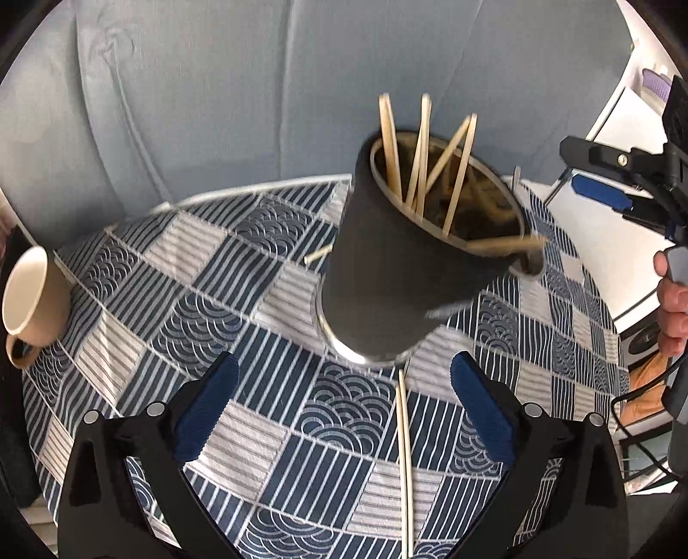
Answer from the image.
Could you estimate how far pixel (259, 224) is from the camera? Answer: About 28.6 cm
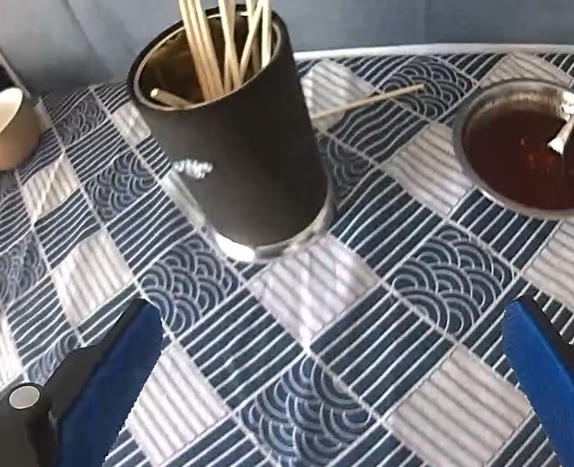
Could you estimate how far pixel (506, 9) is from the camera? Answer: About 37.2 cm
